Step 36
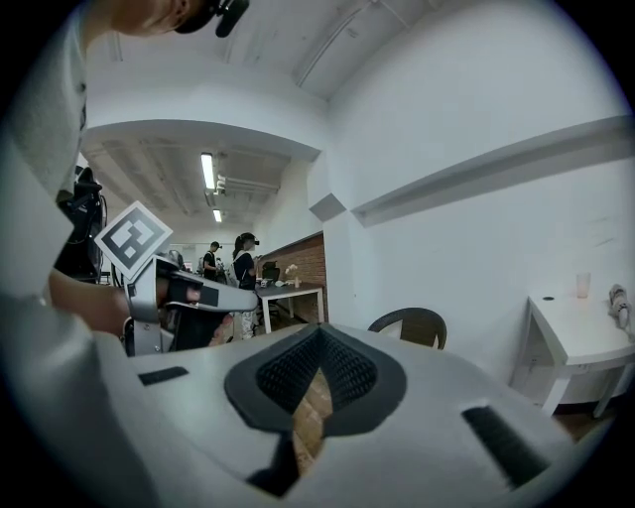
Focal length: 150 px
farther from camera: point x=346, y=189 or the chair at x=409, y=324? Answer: point x=346, y=189
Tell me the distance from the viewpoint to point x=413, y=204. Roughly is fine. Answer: 0.9 m
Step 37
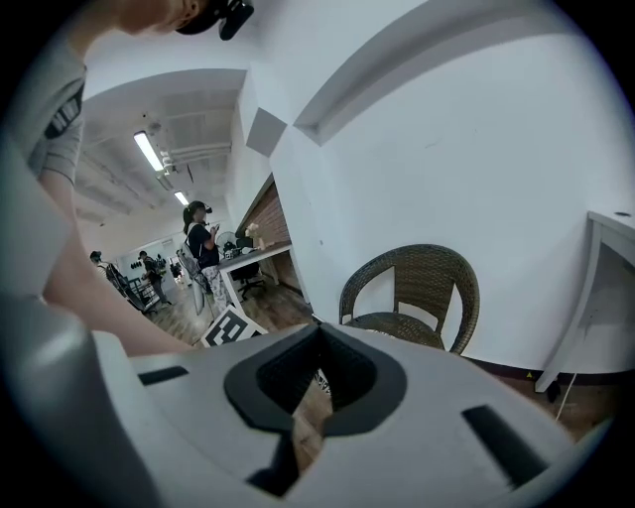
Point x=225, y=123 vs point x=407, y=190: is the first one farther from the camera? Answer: yes
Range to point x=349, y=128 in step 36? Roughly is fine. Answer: 1.2 m
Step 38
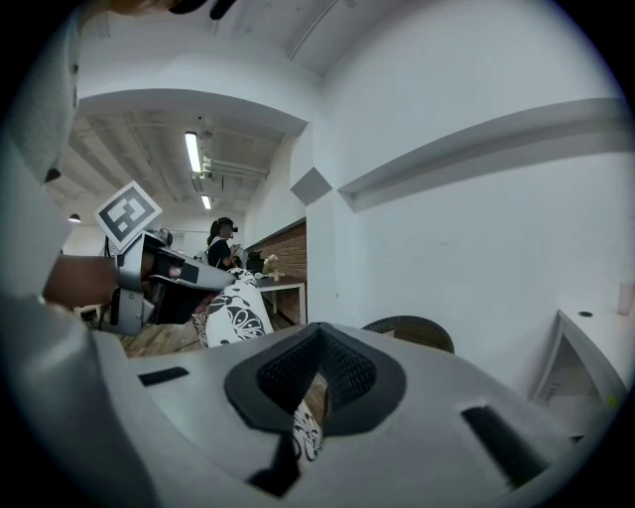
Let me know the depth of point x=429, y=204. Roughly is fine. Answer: 0.6 m
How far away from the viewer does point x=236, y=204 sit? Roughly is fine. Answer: 5.0 m
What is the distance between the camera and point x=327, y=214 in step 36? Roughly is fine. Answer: 1.4 m
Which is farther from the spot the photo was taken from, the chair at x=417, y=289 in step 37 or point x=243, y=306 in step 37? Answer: point x=243, y=306 in step 37
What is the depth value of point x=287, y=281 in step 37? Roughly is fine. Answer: 2.2 m
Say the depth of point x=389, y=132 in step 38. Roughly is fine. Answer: 0.6 m
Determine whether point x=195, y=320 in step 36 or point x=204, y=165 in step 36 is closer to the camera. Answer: point x=195, y=320 in step 36
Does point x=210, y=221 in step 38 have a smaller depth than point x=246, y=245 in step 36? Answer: no
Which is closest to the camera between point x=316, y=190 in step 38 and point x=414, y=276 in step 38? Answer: point x=414, y=276 in step 38
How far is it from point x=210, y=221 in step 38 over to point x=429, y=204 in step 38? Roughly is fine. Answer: 6.5 m
